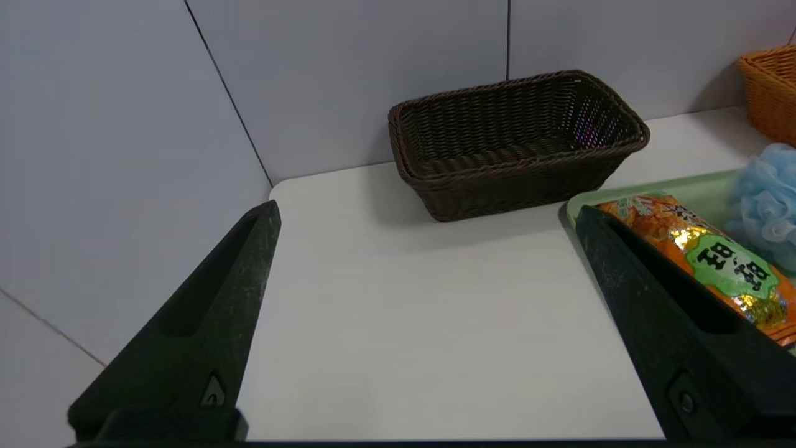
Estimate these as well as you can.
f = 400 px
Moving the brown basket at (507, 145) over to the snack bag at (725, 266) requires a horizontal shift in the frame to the right.
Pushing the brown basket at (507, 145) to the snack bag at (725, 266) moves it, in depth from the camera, closer
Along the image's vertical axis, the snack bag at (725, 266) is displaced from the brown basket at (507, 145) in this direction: down.
